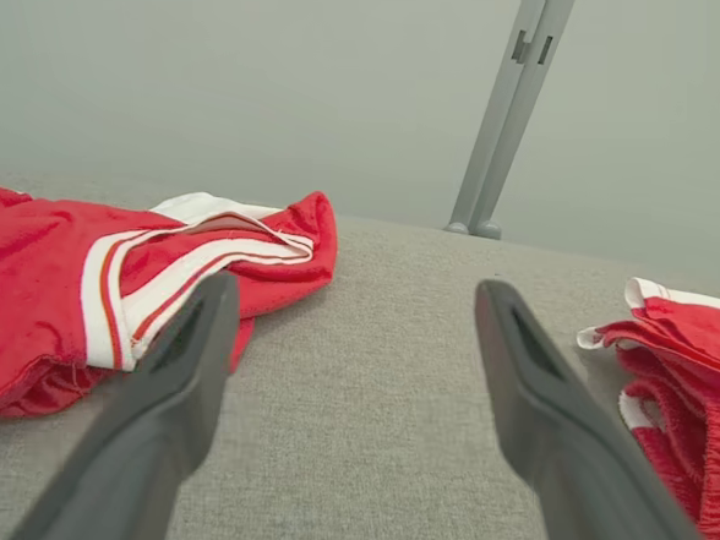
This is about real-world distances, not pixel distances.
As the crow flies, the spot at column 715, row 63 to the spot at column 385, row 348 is 27.3 in.
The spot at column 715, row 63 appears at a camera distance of 30.0 in.
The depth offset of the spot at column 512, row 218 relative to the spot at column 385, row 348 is 20.6 in.
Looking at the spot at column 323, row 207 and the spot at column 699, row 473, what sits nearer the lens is the spot at column 699, row 473.
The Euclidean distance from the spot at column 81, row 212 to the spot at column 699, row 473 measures 12.4 in.
